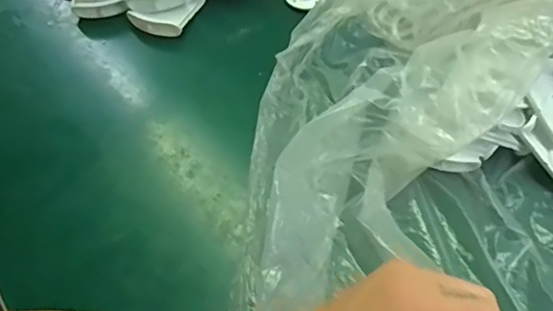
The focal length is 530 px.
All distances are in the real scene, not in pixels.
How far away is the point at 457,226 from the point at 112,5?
0.394 metres

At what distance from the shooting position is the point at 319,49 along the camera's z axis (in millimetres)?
496

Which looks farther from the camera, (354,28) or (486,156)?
(354,28)

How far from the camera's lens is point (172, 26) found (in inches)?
20.63

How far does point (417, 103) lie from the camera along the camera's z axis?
1.269 ft

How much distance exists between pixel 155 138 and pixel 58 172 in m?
0.081

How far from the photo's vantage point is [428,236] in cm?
39.1

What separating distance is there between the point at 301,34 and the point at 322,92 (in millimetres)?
56

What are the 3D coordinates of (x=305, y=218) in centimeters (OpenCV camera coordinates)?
(2.1, 4.6, 38.8)

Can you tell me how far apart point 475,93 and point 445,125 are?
3.4cm

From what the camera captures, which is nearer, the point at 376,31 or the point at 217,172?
the point at 217,172

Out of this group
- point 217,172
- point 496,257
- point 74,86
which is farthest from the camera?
point 74,86

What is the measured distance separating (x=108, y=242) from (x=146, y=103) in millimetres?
138

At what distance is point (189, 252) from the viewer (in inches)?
15.60

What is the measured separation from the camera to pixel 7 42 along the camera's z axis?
52.2 cm

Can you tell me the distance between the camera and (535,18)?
0.385 metres

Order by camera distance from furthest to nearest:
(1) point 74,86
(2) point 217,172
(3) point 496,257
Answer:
(1) point 74,86
(2) point 217,172
(3) point 496,257

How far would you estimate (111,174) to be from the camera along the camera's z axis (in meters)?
0.435

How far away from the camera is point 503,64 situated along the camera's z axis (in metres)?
0.407

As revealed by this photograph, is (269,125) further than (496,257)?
Yes

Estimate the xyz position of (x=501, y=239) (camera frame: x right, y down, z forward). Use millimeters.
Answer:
(166, 61, 391)

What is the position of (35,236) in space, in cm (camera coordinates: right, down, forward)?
(-18.1, 6.1, 40.5)

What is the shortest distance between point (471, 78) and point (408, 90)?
0.054 metres
